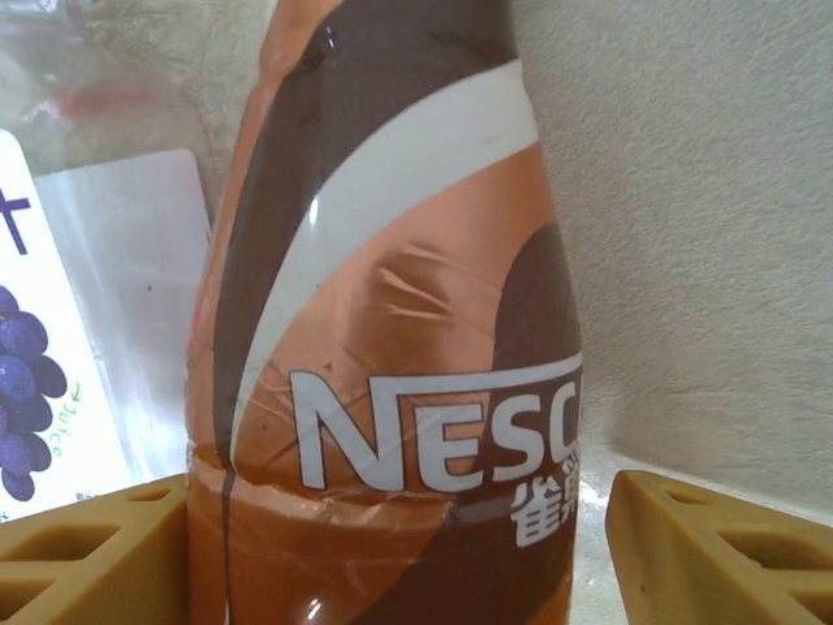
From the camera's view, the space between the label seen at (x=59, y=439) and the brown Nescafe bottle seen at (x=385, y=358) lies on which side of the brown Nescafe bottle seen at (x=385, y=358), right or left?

Left

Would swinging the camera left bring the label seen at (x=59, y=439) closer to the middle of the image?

Yes

